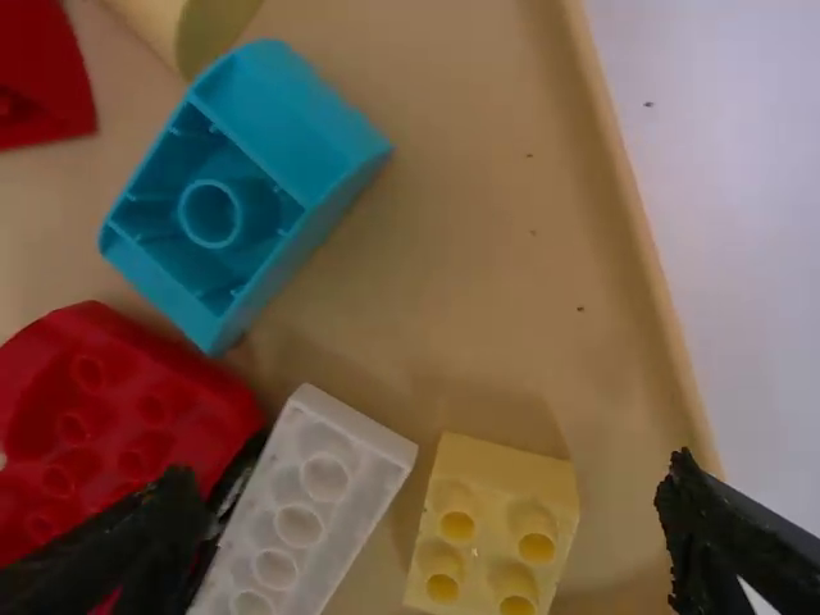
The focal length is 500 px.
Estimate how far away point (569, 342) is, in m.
0.113
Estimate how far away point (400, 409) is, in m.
0.125
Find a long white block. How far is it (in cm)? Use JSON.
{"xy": [309, 492], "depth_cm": 11.8}
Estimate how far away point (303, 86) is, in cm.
9.5
